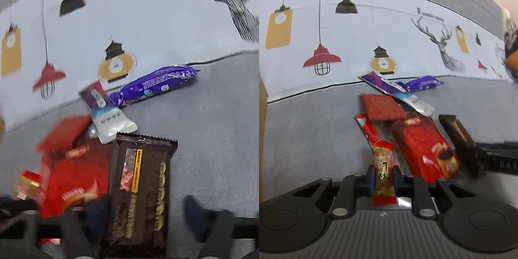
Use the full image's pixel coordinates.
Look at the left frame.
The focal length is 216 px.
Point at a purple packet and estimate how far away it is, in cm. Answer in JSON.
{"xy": [158, 82], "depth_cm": 25.3}
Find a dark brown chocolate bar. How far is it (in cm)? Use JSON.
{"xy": [144, 192], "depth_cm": 14.0}
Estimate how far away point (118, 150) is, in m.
0.172
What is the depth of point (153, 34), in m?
0.311
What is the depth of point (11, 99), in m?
0.365
